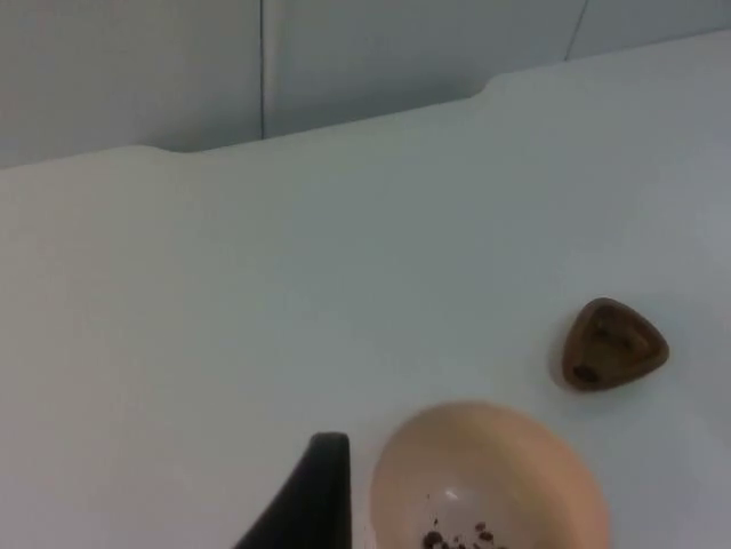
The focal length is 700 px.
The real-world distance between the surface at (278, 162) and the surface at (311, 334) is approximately 215 millimetres.
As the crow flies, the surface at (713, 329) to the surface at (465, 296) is 220 millimetres.
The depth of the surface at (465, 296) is 614 millimetres.
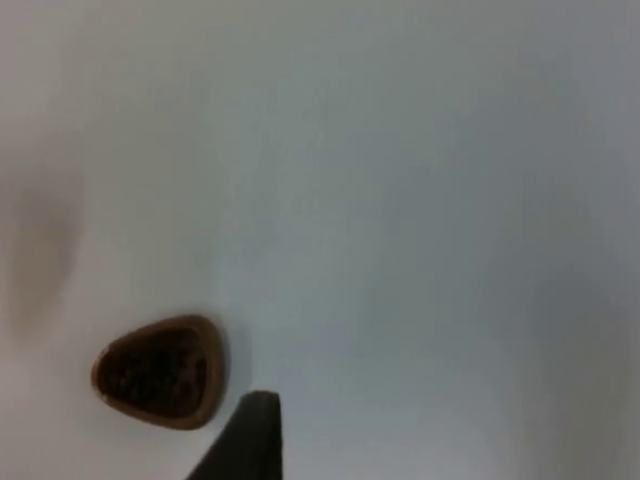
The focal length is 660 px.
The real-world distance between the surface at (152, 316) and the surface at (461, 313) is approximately 217 millimetres.
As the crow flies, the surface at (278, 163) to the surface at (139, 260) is 126 millimetres.
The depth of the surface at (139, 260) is 492 millimetres.
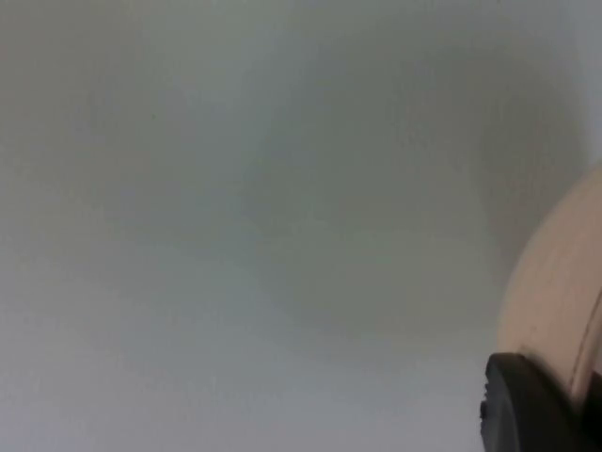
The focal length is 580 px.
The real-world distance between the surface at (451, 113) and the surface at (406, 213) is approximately 45 millimetres.
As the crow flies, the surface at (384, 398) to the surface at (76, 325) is 128 millimetres.
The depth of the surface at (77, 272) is 221 millimetres.
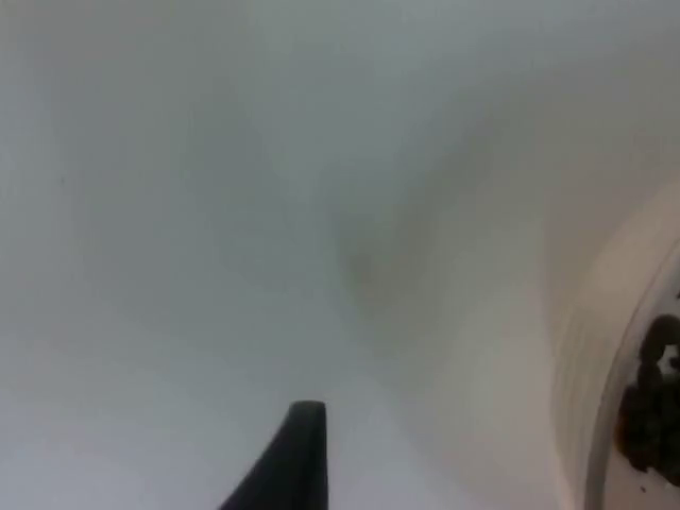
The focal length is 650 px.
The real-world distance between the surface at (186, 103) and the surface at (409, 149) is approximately 57 millimetres.
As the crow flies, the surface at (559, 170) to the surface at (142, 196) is 108 millimetres.
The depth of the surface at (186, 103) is 162 millimetres.
